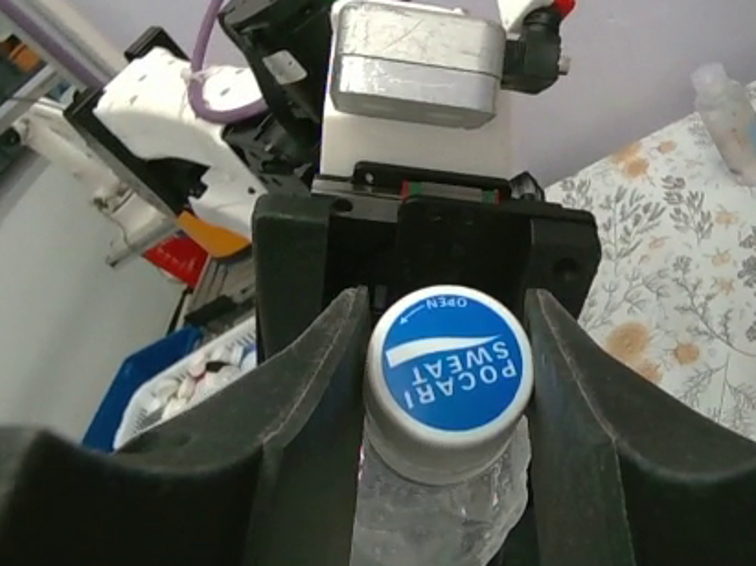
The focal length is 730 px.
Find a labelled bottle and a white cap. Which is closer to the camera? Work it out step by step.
Labelled bottle: pixel (727, 113), depth ≈ 60.0 cm
White cap: pixel (449, 361), depth ≈ 12.2 cm
Depths: 12.2 < 60.0
Closer to the camera: white cap
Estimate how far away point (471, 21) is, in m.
0.176
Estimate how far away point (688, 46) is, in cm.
75.4
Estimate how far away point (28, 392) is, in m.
2.318
